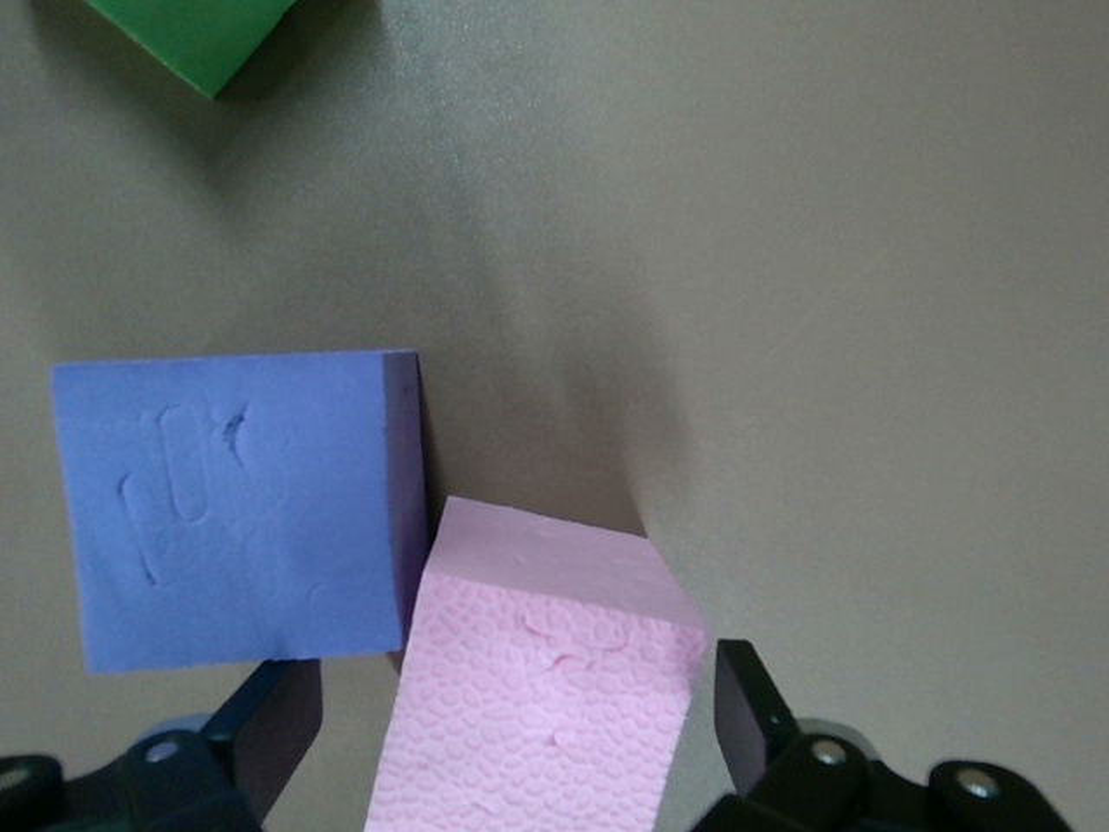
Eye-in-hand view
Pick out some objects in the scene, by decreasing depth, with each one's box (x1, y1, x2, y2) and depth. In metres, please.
1. pink foam block: [366, 497, 707, 832], 0.135 m
2. blue foam block: [54, 350, 430, 673], 0.123 m

